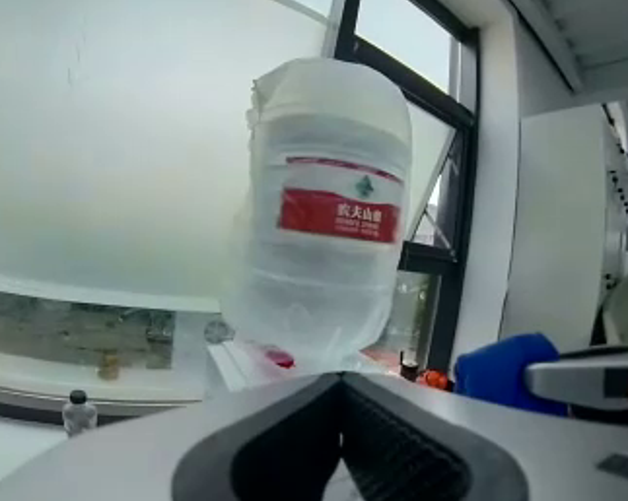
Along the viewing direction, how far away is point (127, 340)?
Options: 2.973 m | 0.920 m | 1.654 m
0.920 m
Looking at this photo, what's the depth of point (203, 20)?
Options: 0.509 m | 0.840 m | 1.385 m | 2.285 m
0.840 m
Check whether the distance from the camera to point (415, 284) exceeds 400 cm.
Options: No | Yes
No
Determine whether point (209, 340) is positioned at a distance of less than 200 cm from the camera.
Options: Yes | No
Yes
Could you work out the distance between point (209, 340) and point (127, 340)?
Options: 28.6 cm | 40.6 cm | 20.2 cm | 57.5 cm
28.6 cm
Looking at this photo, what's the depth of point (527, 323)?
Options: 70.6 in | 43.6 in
43.6 in
